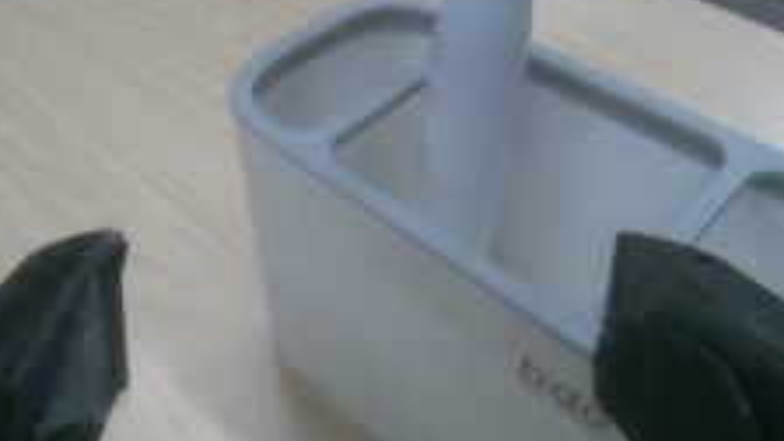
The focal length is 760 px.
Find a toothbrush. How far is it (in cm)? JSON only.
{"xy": [481, 33], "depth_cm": 17.2}
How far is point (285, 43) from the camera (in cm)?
21.1
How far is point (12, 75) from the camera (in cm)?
40.3
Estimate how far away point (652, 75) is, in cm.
38.0
